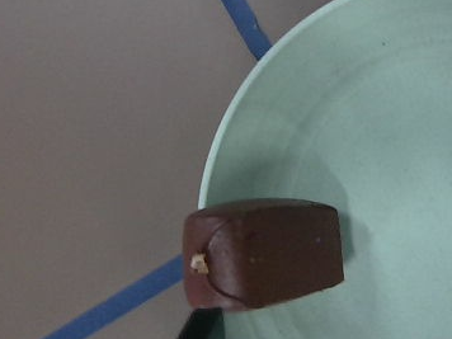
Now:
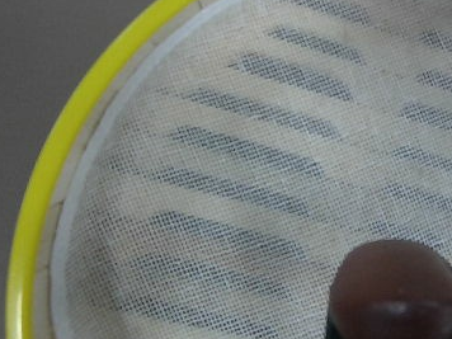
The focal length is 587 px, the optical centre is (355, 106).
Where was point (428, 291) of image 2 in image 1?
moved
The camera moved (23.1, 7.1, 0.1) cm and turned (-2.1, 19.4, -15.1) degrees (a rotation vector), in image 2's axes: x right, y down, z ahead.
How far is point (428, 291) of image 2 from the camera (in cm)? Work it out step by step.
Match in image 1: it moved, so can't triangulate
Depth by eye ≈ 13.1 cm
